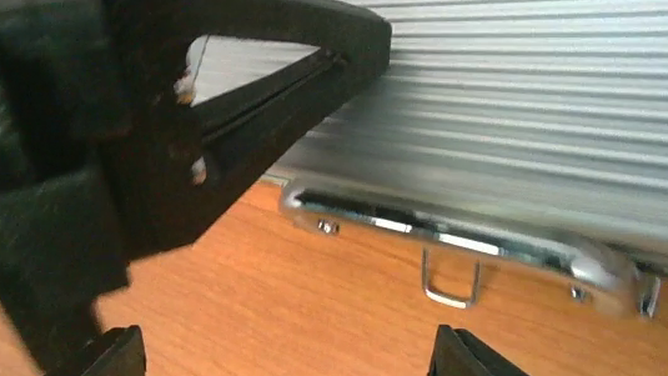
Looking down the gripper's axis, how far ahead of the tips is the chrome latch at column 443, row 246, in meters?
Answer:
0.039 meters forward.
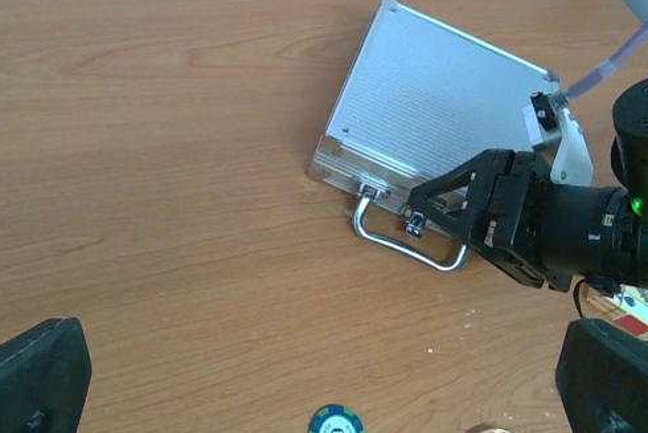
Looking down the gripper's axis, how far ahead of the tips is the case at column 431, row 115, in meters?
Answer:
0.362 meters forward.
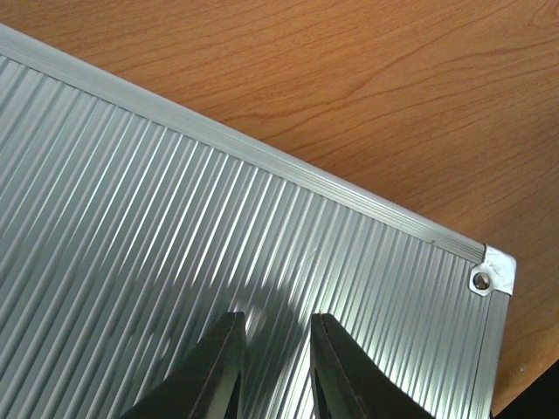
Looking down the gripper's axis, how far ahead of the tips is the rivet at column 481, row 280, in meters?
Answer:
0.031 meters forward.
